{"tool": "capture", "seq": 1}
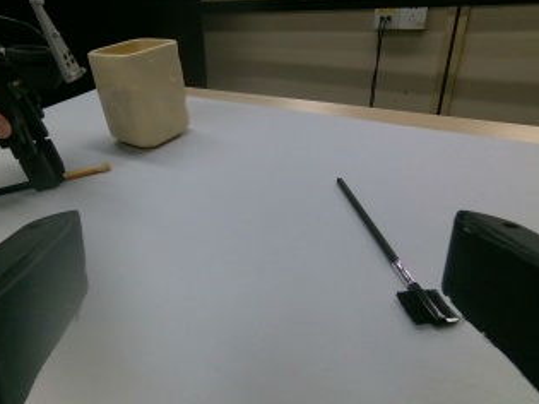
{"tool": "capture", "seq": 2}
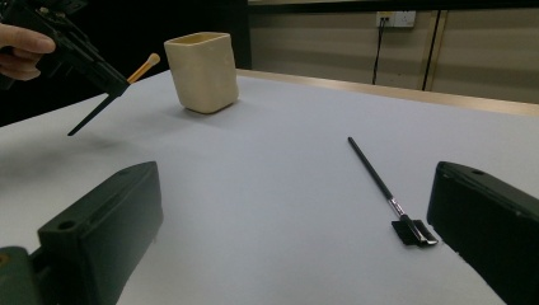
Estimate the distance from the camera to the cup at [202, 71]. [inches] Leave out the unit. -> 15.8
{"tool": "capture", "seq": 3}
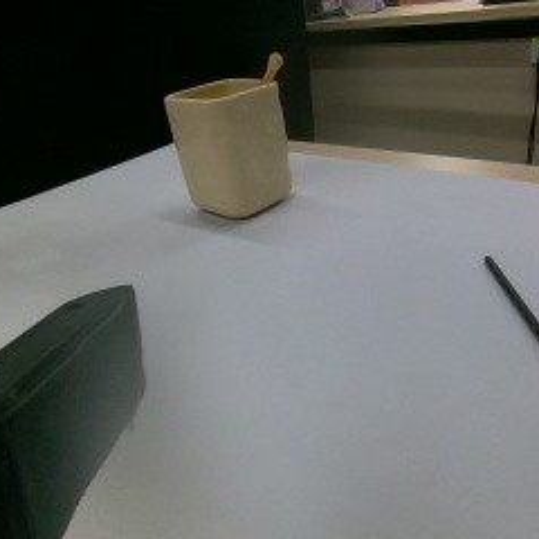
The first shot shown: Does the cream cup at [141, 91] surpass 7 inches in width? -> no
